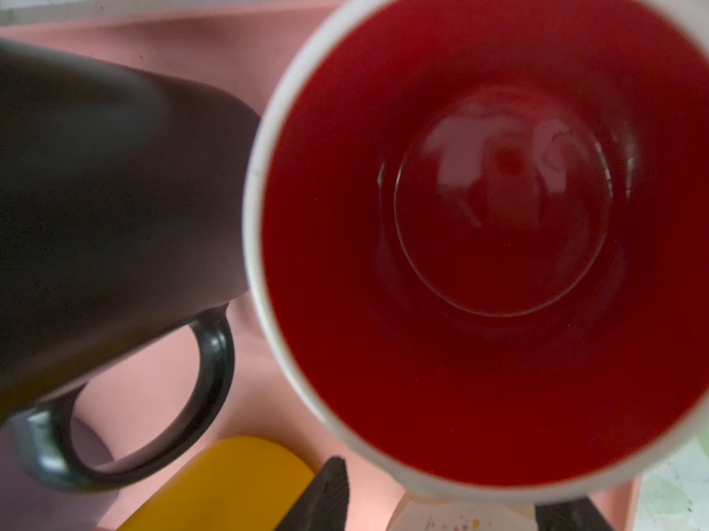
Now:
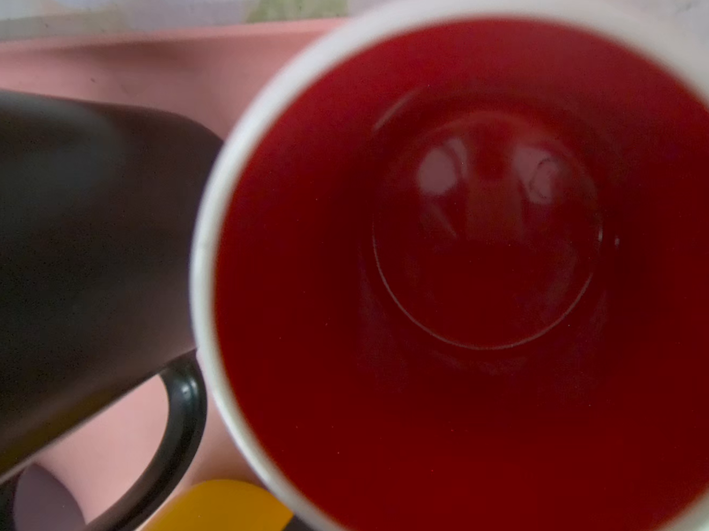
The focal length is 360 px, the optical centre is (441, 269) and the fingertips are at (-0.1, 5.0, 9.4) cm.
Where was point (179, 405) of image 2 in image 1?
[209, 358]
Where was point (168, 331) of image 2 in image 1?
[201, 283]
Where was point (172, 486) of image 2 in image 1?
[202, 430]
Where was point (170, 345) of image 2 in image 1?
[202, 297]
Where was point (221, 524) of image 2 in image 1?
[244, 474]
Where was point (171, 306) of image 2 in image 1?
[205, 261]
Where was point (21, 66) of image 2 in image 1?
[78, 42]
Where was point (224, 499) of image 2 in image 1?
[247, 452]
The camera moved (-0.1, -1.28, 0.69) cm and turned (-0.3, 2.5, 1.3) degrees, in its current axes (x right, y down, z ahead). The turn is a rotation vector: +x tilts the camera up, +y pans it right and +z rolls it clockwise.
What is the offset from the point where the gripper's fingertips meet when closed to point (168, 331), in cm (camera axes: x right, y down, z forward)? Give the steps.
Match in image 1: (201, 283)
Lens distortion: small
Corrected for the turn = (201, 283) rotated by (0.3, -2.5, -1.3) degrees = (178, 287)
Shift in y = 287 − 331 = -44 px
Pixels from centre = 287 − 269 = 18 px
Depth = (focal length × move down − pixels from centre × move ahead) ÷ shift = (360 × (-1.28) − 18 × 0.69) ÷ (-44) = (-460.8 − 12.42) ÷ (-44) = -473.22 ÷ (-44) = 10.8 cm
Right of the camera ≈ -8.2 cm
Down from the camera ≈ 1.7 cm
From the fingertips = (right, down, depth) − fingertips = (-8.2, 1.7, 10.8) − (-0.1, 5.0, 9.4) = (-8.1, -3.3, 1.4) cm
Between the fingers? no
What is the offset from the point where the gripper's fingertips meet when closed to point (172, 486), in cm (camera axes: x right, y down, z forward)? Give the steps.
Match in image 1: (202, 430)
Lens distortion: small
Corrected for the turn = (202, 430) rotated by (0.3, -2.5, -1.3) degrees = (183, 438)
Shift in y = 438 − 486 = -48 px
Pixels from centre = 438 − 269 = 169 px
Depth = (focal length × move down − pixels from centre × move ahead) ÷ shift = (360 × (-1.28) − 169 × 0.69) ÷ (-48) = (-460.8 − 116.61) ÷ (-48) = -577.41 ÷ (-48) = 12.0 cm
Right of the camera ≈ -9.0 cm
Down from the camera ≈ 6.7 cm
From the fingertips = (right, down, depth) − fingertips = (-9.0, 6.7, 12.0) − (-0.1, 5.0, 9.4) = (-8.9, 1.7, 2.6) cm
Between the fingers? no
